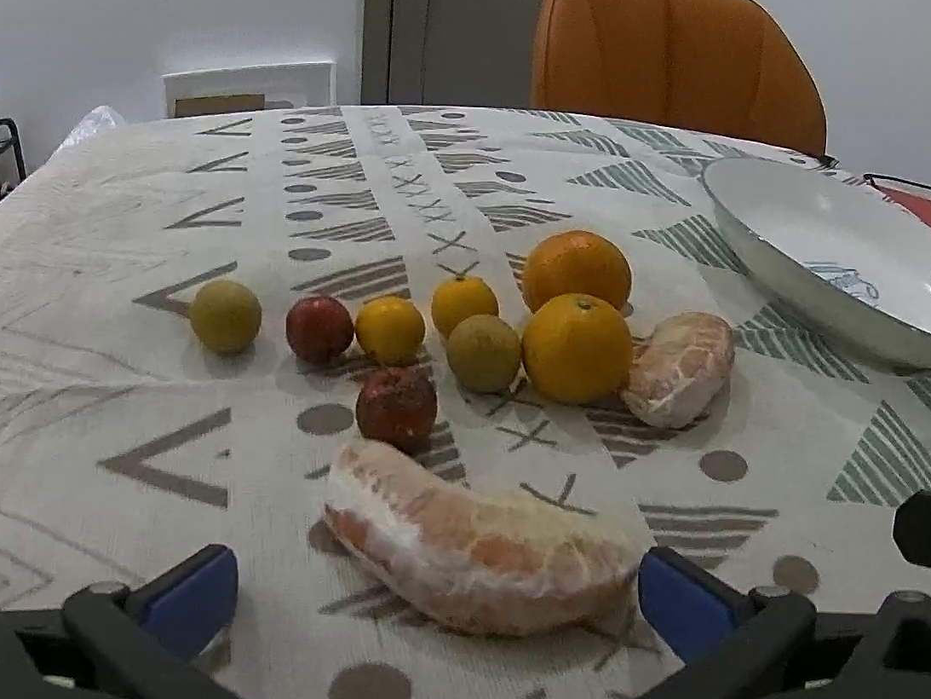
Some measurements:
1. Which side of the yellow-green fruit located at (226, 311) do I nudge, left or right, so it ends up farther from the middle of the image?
right
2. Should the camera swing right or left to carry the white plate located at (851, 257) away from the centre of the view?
left
